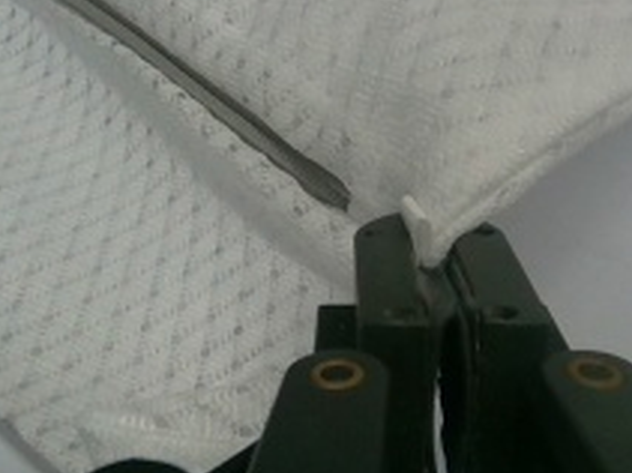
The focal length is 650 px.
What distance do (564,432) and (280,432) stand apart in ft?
0.090

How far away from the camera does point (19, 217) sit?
170 mm

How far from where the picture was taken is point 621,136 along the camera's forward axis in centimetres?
15.5

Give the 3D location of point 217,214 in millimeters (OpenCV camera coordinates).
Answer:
(-23, -5, 158)

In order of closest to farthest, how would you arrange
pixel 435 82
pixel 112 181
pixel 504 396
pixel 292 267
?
pixel 504 396
pixel 435 82
pixel 292 267
pixel 112 181

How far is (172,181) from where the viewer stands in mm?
166

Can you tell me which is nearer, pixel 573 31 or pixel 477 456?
pixel 477 456

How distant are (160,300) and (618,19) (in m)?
0.112

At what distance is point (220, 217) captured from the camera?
0.515 feet

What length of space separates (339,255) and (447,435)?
56 millimetres

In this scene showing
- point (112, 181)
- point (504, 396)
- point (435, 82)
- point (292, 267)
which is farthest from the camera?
point (112, 181)

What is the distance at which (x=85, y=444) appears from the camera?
0.126 m

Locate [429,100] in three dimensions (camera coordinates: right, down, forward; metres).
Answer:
(0.020, -0.024, 0.113)

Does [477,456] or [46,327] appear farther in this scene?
[46,327]

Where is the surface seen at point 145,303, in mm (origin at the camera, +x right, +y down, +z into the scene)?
(-37, 15, 146)

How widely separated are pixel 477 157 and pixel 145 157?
9.8 centimetres

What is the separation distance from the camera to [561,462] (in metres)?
0.062

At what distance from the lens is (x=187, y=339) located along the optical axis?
0.451 ft

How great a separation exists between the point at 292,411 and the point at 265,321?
0.071 m

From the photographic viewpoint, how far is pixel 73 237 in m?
0.164

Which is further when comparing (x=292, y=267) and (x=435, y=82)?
(x=292, y=267)

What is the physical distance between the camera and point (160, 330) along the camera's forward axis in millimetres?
140

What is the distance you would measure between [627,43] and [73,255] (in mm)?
131
